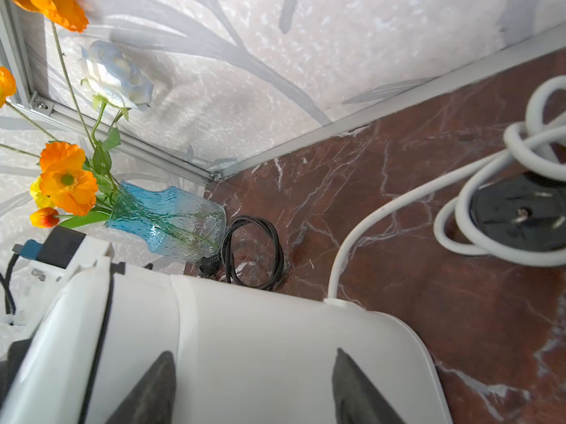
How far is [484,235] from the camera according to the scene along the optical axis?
0.18m

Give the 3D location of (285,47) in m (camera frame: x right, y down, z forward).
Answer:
(0.001, -0.169, 0.299)

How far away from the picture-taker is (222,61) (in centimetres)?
33.1

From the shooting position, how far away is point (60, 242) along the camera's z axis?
0.19 m

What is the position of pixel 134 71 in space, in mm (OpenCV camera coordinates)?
(-187, -166, 320)

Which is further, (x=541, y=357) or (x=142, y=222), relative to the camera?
(x=142, y=222)

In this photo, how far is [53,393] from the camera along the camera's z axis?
6.9 cm

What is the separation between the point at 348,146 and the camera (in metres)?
0.34

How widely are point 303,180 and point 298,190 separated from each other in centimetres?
1.5

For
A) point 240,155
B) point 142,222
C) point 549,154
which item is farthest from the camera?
point 240,155

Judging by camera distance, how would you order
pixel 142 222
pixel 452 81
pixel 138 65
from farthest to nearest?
1. pixel 142 222
2. pixel 138 65
3. pixel 452 81

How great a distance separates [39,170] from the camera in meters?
0.49

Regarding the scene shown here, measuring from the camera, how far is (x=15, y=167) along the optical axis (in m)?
0.46

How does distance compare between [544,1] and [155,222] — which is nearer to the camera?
[544,1]

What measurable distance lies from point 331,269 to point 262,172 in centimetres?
22.8

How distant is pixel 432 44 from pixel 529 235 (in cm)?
18.6

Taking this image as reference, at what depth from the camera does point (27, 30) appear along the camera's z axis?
32.1 cm

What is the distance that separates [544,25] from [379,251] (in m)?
0.21

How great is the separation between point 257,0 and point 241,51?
0.211ft

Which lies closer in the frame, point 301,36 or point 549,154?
point 549,154

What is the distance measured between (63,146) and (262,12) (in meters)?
0.24

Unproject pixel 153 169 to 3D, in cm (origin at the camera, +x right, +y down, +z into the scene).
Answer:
(-31.0, -9.4, 61.3)

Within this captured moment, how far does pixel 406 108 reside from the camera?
0.965ft
